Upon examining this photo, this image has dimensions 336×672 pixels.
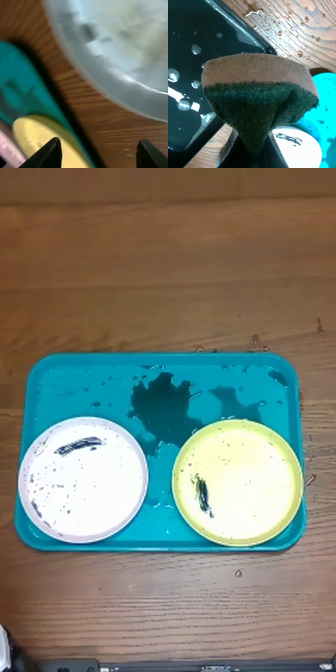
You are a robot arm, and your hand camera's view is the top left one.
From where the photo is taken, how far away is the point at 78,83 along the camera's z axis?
0.703ft

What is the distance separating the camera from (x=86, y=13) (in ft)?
0.516

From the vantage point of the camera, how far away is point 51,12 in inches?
7.18

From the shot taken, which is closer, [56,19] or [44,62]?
[56,19]

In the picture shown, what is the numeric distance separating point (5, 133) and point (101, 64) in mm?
366

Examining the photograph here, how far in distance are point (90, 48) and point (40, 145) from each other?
0.274 meters

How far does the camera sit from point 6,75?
307 millimetres

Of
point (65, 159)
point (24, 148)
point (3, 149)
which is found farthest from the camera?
point (3, 149)

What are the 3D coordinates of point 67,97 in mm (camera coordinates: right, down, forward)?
(-21, 18, 242)

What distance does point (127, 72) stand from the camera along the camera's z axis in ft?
0.539

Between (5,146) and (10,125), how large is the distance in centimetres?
15.5

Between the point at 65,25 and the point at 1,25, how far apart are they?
11.6 centimetres

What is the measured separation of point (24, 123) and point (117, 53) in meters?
0.264

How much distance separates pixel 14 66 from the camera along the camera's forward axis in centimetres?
27.6

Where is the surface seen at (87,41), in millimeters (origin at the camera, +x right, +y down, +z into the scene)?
(4, -41, 173)

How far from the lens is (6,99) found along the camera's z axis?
1.189ft

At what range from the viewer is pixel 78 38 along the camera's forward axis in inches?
7.01

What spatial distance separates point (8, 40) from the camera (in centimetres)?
25.7

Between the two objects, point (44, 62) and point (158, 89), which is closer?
point (158, 89)

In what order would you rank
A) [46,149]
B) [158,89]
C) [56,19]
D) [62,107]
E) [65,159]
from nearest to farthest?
[46,149]
[158,89]
[56,19]
[62,107]
[65,159]

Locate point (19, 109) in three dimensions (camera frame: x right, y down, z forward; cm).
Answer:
(-11.9, 4.8, 35.0)

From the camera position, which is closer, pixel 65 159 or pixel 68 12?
pixel 68 12

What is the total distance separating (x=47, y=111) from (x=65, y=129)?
40 millimetres
